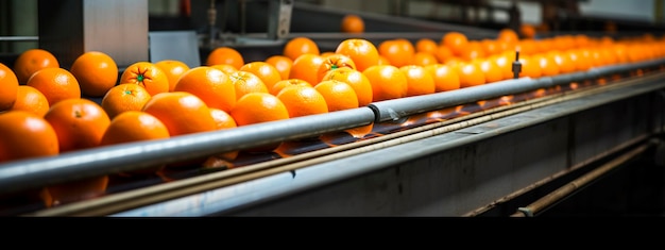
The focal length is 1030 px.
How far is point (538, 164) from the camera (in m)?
1.535
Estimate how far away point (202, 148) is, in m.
0.998
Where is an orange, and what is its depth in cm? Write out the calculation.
Pixel: (181, 113)
Opposite edges: (147, 102), (215, 125)
Size in the image = √((215 − 147)² + (125 − 102)²) = 72 px
Physical size ≈ 7.5 cm
Depth = focal length × physical size ÷ size in the image = 1030 × 7.5 ÷ 72 = 107.3 cm
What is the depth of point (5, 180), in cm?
89.0
